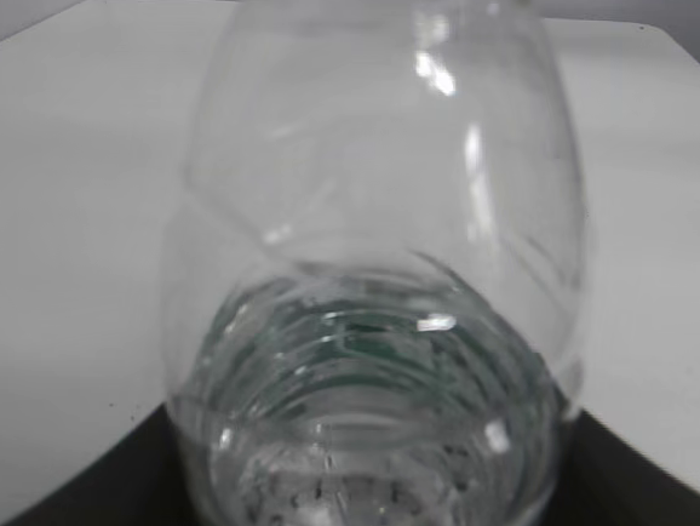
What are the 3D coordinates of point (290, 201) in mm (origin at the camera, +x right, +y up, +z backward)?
(-33, 33, -324)

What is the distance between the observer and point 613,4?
0.622 m

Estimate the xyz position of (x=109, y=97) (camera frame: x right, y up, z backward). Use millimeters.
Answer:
(-170, 117, -421)

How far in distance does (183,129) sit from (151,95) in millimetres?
64

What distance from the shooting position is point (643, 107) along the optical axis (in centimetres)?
43.8

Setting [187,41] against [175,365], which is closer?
[175,365]

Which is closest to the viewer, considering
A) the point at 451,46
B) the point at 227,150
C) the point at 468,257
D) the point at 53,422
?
the point at 53,422

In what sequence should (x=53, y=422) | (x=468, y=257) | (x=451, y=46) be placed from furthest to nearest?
1. (x=451, y=46)
2. (x=468, y=257)
3. (x=53, y=422)

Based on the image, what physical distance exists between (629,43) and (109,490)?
61.3 centimetres

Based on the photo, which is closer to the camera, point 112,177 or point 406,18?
point 112,177

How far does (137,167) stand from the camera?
0.343 metres

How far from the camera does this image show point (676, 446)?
20.0 cm

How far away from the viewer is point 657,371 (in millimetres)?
227

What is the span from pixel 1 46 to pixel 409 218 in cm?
40.4

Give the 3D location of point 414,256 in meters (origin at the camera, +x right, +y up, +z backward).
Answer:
(0.032, 0.003, -0.290)

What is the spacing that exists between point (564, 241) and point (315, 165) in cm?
14.7

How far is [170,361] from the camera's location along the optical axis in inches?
9.07

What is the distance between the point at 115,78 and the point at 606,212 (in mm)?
359

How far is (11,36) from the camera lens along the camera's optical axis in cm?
51.6

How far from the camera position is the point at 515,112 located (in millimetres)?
422

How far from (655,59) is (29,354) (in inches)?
21.05

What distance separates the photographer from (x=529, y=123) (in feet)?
1.348

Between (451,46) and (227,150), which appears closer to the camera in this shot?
(227,150)
